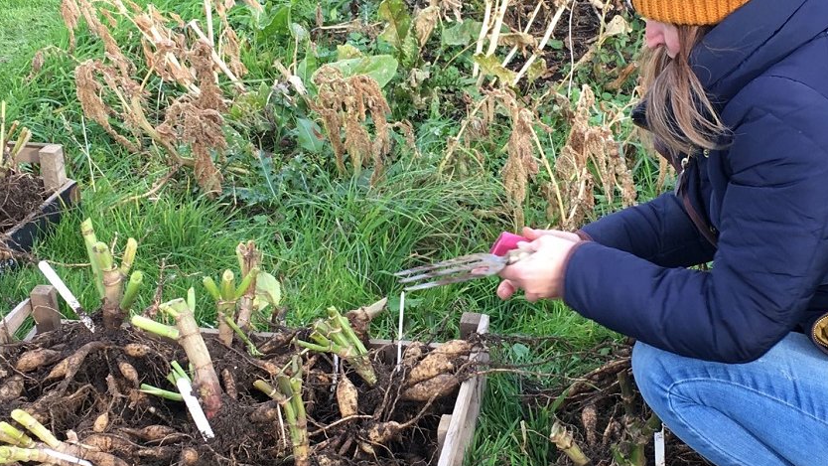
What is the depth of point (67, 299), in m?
2.180
